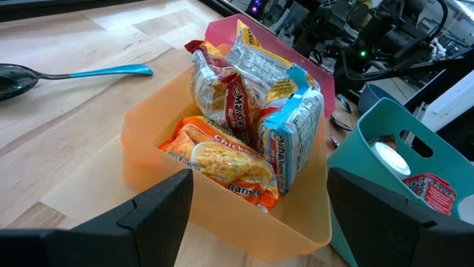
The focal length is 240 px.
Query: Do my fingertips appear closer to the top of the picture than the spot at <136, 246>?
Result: yes
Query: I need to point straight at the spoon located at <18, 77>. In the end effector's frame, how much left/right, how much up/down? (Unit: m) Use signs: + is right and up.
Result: (-0.212, +0.031)
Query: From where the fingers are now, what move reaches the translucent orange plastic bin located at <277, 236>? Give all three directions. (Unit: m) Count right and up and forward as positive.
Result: (+0.020, -0.084, +0.054)
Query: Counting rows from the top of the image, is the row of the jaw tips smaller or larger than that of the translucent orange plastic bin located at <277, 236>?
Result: smaller
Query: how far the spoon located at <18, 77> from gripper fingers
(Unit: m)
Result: 0.248
